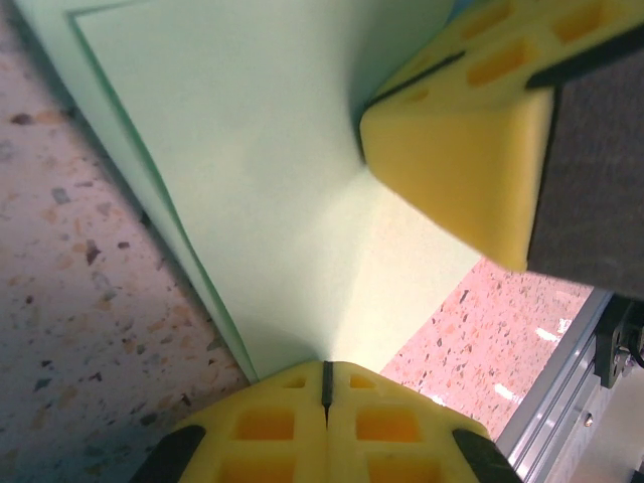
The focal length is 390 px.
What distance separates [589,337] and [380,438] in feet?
0.813

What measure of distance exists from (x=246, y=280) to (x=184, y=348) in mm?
16

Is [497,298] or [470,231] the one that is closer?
[470,231]

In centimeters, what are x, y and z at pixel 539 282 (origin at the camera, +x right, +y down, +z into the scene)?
(9.9, 1.9, 17.6)

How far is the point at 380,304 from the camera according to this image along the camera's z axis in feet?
0.341

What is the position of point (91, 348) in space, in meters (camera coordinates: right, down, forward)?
(-0.036, 0.017, 0.060)

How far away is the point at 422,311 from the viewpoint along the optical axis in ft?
0.388

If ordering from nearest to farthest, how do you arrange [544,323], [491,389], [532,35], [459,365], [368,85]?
[532,35]
[368,85]
[459,365]
[491,389]
[544,323]

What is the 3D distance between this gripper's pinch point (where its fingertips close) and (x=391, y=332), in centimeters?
2.7

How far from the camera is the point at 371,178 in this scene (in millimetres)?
91

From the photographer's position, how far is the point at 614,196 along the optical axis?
0.187 feet

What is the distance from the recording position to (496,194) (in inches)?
2.47

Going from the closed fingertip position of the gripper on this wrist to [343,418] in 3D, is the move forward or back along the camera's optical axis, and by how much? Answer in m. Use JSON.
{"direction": "back", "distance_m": 0.028}

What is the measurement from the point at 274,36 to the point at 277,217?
32 mm

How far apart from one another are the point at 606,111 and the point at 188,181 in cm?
6.0

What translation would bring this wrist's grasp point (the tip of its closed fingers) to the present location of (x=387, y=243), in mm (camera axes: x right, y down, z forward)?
(16, -34, 7)

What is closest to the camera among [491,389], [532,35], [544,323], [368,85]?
[532,35]

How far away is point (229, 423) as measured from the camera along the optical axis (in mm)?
64

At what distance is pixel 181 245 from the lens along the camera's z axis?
0.065m

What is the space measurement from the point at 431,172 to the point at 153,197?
0.048 meters

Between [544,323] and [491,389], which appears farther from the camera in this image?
[544,323]

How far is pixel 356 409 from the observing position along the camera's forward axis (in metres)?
0.069

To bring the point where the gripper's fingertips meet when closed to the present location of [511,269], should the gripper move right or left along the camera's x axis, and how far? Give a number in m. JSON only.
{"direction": "right", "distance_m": 0.034}

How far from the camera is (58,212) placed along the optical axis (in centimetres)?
5.4

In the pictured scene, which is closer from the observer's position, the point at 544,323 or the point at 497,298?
the point at 497,298

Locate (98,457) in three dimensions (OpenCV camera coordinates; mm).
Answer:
(-37, 36, 65)
